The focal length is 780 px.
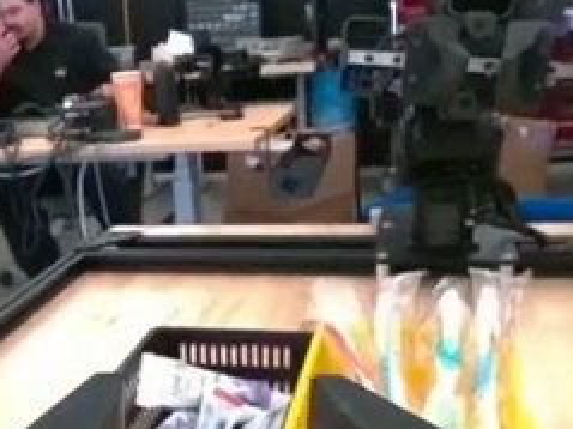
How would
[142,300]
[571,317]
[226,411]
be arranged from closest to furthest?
1. [226,411]
2. [571,317]
3. [142,300]

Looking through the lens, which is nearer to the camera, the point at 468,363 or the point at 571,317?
the point at 468,363

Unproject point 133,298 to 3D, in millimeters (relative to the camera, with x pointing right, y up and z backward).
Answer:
(-148, -80, -729)

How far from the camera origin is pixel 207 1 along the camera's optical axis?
14.942 ft

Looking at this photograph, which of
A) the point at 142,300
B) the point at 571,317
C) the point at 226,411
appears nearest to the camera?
the point at 226,411

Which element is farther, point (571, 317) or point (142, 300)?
point (142, 300)

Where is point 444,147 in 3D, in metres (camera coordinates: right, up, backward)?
(0.134, 0.057, -0.723)

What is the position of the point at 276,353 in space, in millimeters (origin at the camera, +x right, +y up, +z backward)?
(-7, -90, -501)

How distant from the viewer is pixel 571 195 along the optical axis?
4641 millimetres

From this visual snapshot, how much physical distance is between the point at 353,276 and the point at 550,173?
4207mm

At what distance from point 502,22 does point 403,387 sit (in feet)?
0.951

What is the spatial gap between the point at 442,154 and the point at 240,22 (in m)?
3.972

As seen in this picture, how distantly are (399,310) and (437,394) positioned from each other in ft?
0.251

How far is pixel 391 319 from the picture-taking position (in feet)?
1.600

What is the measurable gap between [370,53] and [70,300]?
0.358 metres

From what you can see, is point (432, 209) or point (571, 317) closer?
point (571, 317)

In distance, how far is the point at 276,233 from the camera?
90.1 cm

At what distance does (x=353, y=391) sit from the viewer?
0.099 m

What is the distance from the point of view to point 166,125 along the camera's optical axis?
2.448 m

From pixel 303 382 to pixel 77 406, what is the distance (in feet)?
1.105

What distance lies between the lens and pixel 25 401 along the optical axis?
52.6 centimetres

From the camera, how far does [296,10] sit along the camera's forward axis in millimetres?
4615

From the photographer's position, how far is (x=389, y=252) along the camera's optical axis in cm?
76.7
